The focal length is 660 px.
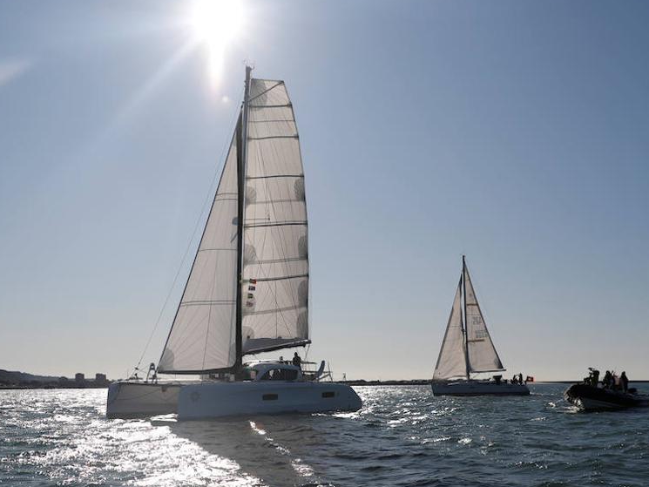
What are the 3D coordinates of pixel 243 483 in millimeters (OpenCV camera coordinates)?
(-1885, 5492, 15005)

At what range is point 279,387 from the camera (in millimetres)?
33956

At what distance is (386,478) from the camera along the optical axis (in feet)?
52.6

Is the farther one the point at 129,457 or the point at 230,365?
the point at 230,365

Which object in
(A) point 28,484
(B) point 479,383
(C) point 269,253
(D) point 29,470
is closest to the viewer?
(A) point 28,484

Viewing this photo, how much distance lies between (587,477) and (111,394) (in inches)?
1041

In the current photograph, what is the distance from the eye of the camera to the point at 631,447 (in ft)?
75.0

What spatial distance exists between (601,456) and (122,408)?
80.7 ft

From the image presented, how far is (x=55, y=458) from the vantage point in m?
19.6

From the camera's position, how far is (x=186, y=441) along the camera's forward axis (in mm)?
23593

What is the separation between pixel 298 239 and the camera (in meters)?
38.1

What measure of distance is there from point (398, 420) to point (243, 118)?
63.4ft

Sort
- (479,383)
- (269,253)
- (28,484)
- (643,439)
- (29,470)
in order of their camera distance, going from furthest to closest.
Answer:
1. (479,383)
2. (269,253)
3. (643,439)
4. (29,470)
5. (28,484)

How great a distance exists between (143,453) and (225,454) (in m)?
2.72

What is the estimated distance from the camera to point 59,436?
27.9 metres

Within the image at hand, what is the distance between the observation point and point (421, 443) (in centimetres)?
2505

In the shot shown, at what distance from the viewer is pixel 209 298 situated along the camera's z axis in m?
34.7

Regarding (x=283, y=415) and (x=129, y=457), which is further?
(x=283, y=415)

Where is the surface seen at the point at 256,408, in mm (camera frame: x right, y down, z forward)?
(-3488, 8283, 33065)

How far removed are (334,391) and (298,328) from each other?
13.1 feet

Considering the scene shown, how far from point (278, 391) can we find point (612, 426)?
15706 mm

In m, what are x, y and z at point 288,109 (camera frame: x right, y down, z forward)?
(-2.16, -7.61, 38.02)

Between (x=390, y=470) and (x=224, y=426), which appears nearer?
(x=390, y=470)
